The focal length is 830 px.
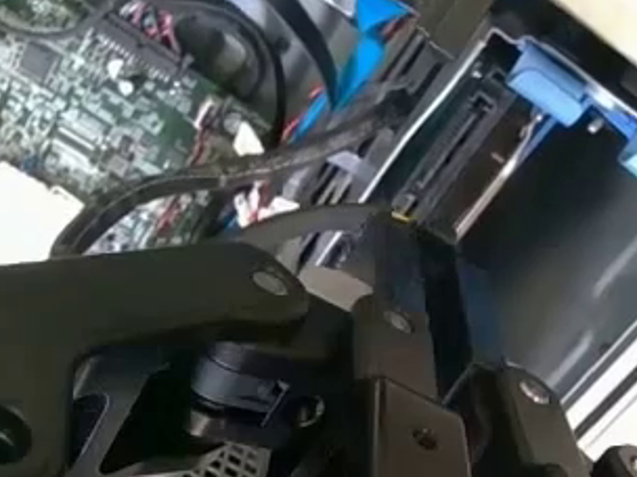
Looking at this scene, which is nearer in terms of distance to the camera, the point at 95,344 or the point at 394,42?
the point at 95,344

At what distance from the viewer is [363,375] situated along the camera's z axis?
10.0 centimetres

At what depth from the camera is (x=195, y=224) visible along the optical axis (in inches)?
12.67

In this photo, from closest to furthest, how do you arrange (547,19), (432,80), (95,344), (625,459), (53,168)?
(95,344) < (625,459) < (547,19) < (432,80) < (53,168)

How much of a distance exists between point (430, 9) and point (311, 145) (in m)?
0.070

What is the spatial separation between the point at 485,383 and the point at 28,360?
69 mm

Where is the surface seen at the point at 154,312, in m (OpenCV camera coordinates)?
(-0.018, 0.008, 0.095)

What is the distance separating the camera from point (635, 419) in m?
0.374

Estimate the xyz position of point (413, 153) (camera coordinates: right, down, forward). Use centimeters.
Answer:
(2.2, -2.0, 19.4)

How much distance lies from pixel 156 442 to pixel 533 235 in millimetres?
193

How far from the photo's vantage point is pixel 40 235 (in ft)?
1.153

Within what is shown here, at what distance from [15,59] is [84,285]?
0.860 ft

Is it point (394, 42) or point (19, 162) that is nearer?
point (394, 42)

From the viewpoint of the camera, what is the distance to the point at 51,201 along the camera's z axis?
346mm

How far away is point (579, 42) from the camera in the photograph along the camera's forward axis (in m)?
0.174

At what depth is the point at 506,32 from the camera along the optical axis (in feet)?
0.567

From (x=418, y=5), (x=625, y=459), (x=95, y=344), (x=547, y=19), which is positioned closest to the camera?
(x=95, y=344)

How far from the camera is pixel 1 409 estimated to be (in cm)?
7.3

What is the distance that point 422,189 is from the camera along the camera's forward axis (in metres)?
0.194

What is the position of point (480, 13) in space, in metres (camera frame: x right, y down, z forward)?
(0.028, -0.038, 0.142)

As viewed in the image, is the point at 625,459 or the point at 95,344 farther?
the point at 625,459

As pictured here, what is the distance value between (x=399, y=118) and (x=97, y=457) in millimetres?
137

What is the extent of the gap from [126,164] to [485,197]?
0.188 m
